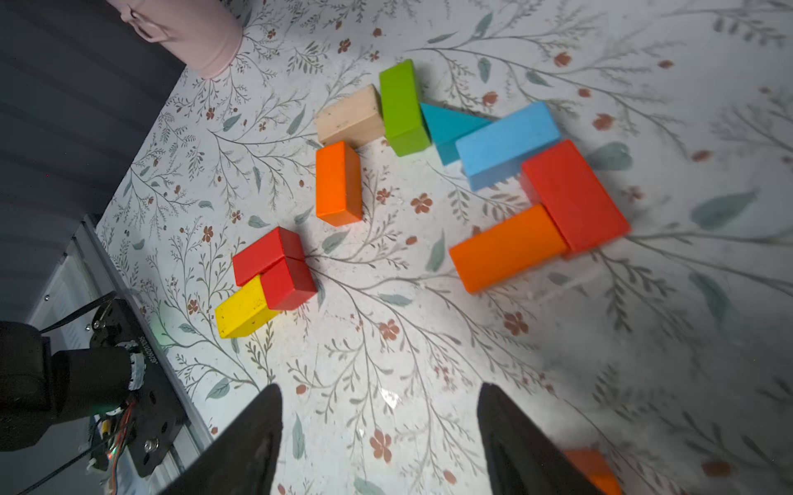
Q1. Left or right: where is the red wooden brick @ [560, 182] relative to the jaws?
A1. Right.

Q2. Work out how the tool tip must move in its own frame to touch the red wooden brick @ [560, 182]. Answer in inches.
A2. It's 4.0 in right, 1.8 in up and 3.9 in forward in the gripper's frame.

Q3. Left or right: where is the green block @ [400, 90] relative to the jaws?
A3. For the green block @ [400, 90], it's right.

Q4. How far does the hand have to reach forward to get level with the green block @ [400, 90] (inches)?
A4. 7.3 in from the fingertips.

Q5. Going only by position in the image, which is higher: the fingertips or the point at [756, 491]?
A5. In the image, the fingertips appear higher than the point at [756, 491].

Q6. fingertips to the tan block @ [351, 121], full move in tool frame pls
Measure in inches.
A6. The TCP reaches the tan block @ [351, 121] after a tool-frame translation of 1.2 in left, 2.7 in up and 7.5 in forward.

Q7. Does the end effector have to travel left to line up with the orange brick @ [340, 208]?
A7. yes

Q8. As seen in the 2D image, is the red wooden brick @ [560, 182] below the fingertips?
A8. No.

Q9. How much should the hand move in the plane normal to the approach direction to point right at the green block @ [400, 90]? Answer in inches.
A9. The sideways and vertical offset from the gripper's axis to the green block @ [400, 90] is 0.4 in right and 3.6 in up.

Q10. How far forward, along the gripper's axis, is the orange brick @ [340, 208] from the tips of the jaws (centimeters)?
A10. 14.4 cm more.

